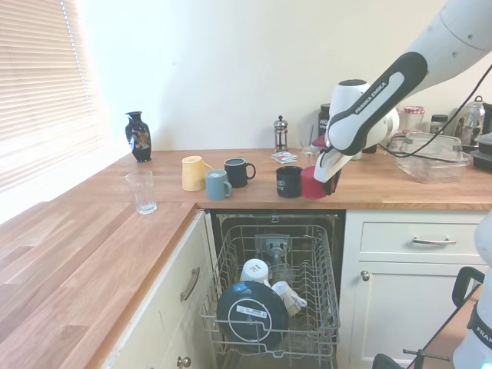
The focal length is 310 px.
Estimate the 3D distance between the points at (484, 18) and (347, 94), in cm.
30.3
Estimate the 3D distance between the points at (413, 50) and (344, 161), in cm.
39.3
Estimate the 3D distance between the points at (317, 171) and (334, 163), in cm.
5.7
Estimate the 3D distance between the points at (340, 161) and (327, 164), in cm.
8.4
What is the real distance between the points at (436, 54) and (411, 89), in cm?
6.5
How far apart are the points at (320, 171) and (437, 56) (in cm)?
37.6
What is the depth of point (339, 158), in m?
0.859
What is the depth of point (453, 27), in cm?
49.0
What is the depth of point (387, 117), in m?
0.694
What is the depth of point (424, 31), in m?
0.541
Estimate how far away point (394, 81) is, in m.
0.565
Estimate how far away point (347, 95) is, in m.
0.740
